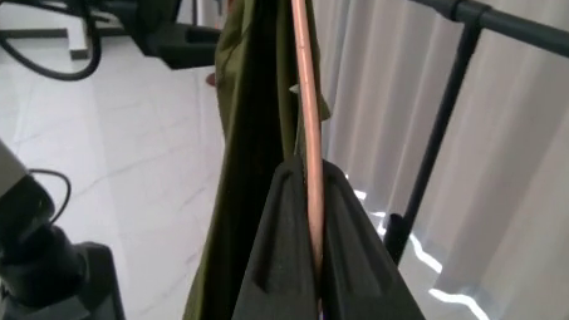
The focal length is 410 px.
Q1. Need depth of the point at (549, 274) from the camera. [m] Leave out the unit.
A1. 1.167

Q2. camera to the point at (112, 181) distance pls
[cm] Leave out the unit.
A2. 195.0

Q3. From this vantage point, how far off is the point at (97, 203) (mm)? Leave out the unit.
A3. 1808

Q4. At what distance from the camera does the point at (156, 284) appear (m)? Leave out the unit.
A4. 1.449

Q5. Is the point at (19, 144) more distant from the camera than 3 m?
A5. no

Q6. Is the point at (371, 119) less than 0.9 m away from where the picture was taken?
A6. no

